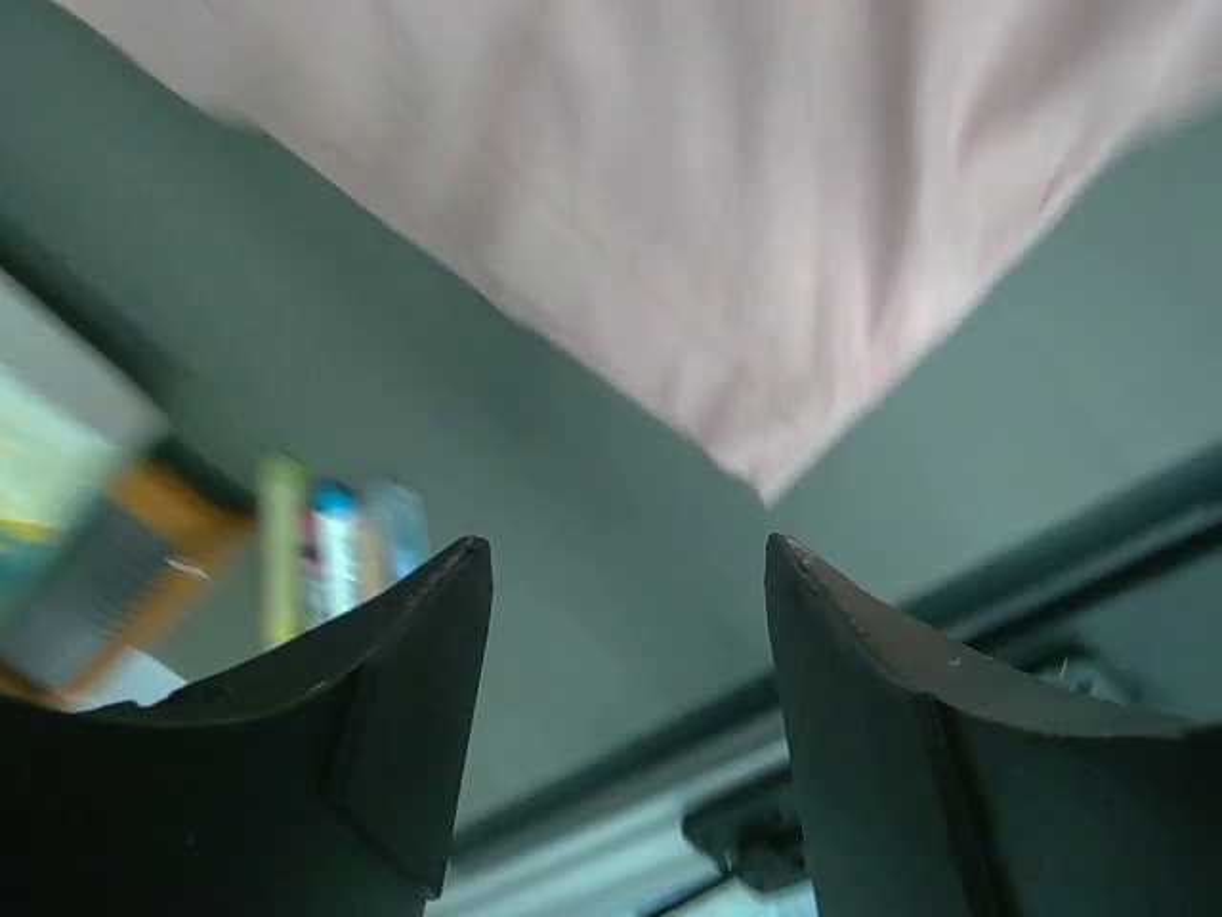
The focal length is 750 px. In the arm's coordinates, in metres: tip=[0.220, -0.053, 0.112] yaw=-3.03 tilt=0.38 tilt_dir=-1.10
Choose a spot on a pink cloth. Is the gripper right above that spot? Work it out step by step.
Pink cloth: pixel (745, 201)
Where the gripper would land: (674, 358)
Error right in the image ≈ 0.021 m
Error up in the image ≈ 0.049 m
Image right, in the arm's axes = (cos(yaw), sin(yaw)) = (cos(-3.03), sin(-3.03)) = (-0.994, -0.111)
Image up, in the arm's axes = (-sin(yaw), cos(yaw)) = (0.111, -0.994)
Move = error right × image right + error up × image up = 0.021 × (-0.994, -0.111) + 0.049 × (0.111, -0.994) = (-0.015, -0.051) m
New position = tip + move = (0.220, -0.053) + (-0.015, -0.051) = (0.205, -0.104) m
Distance to move = √((-0.015)² + (-0.051)²) = 0.053 m
Lined up (within 0.02 m)? 0.053 ≥ 0.02, so no
